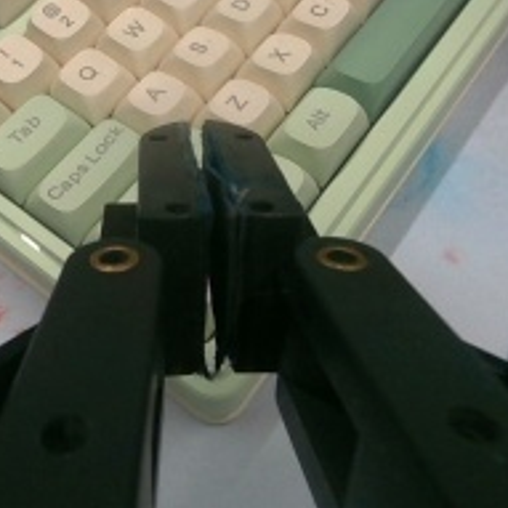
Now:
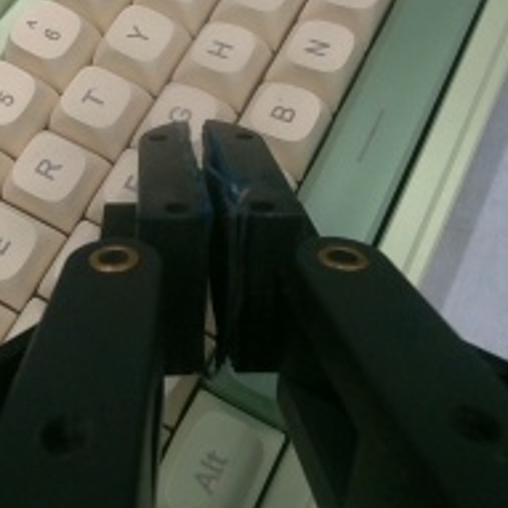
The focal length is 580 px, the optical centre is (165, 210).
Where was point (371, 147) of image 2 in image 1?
out of view
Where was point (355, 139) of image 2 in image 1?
out of view
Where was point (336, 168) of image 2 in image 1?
out of view
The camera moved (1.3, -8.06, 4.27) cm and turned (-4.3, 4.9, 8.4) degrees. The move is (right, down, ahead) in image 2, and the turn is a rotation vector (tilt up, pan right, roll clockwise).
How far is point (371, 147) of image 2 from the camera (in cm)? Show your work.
Same point in image 1: out of view, so can't triangulate
Depth by eye ~ 11.8 cm
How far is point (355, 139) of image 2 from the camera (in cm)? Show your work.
Same point in image 1: out of view, so can't triangulate
Depth by eye ~ 11.9 cm
